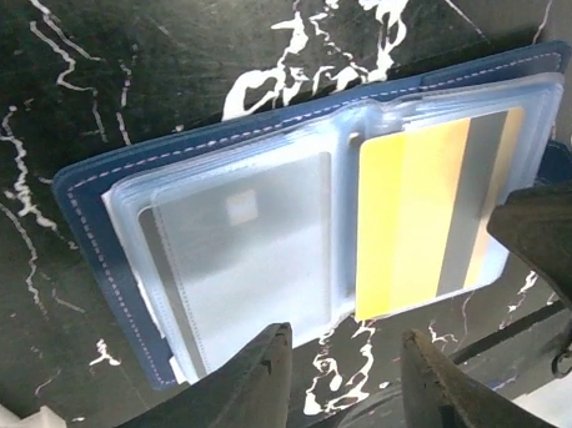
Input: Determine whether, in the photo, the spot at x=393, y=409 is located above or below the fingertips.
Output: Below.
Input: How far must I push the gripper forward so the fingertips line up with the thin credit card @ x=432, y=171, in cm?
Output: 5.0 cm.
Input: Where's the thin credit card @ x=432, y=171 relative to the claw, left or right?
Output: Right.
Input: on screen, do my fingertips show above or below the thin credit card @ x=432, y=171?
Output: Below.
